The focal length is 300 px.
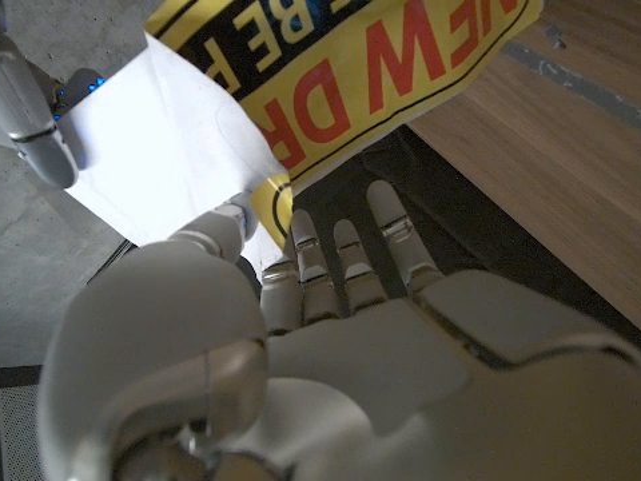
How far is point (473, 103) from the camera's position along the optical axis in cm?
42.2

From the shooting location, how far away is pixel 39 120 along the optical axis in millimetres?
110

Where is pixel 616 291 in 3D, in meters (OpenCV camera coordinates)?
(0.373, 0.062, 0.441)

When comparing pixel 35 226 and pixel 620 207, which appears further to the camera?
pixel 35 226

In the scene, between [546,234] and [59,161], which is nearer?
[59,161]

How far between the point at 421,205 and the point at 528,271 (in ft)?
0.603

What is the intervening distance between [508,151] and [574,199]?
89mm

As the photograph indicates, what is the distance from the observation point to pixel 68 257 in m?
0.834

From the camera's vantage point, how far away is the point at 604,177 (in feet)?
1.119

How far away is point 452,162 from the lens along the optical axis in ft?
1.861

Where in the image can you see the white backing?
(164,152)

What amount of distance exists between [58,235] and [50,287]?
22.3 cm

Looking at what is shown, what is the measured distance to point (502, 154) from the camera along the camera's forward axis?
442 mm

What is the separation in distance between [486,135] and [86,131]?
1.528 feet

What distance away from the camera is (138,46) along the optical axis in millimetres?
612

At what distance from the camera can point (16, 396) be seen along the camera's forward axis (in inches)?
37.41

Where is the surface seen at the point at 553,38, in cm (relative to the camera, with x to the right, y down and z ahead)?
(19.3, -15.7, 28.9)

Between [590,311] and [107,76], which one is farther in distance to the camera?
[107,76]
